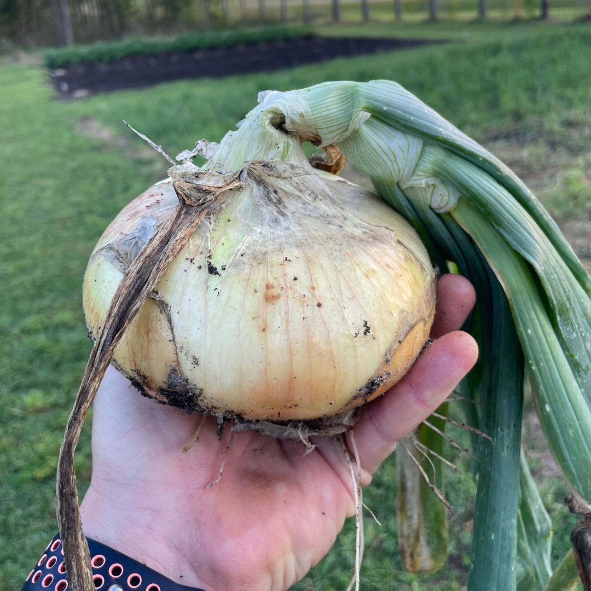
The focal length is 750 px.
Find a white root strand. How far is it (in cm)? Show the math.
Position in the image: (427, 480)
Edges: (399, 441), (452, 513)
Apparent span = √((452 - 399)² + (513 - 441)²) = 89 px
Physical span ≈ 3.4 cm
Depth = focal length × physical span / apparent span = 750 × 3.4 / 89 = 28.7 cm
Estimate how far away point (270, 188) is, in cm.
28.6
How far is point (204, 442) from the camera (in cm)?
32.2
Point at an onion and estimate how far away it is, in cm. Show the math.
Position in the image: (270, 298)
Edges: (86, 305), (433, 289)
Apparent span = √((433 - 86)² + (305 - 289)²) = 347 px
Physical span ≈ 12.5 cm
Depth = focal length × physical span / apparent span = 750 × 12.5 / 347 = 27.0 cm
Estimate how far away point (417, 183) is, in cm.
30.3
